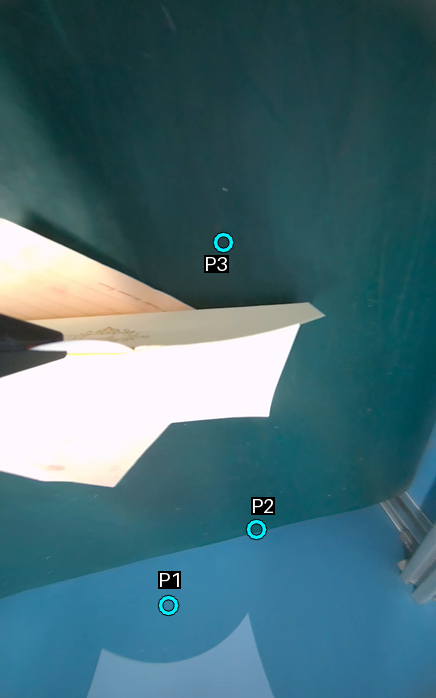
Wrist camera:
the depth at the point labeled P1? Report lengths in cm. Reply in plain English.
The scene depth at the point labeled P1 is 35.1cm.
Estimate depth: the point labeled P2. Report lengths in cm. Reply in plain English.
The photo places the point labeled P2 at a depth of 35.3cm.
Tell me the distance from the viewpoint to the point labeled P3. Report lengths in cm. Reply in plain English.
Along the camera's viewing axis, the point labeled P3 is 13.1cm out.
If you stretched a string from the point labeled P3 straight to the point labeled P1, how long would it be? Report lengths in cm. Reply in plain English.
The direct distance between the point labeled P3 and the point labeled P1 works out to 48.8cm.
